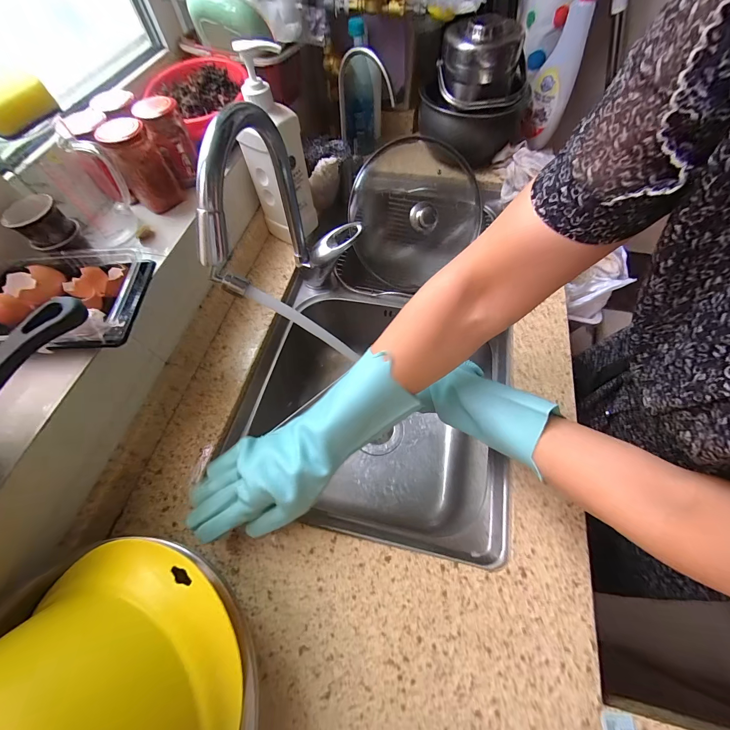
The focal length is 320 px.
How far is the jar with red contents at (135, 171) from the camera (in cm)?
44.7
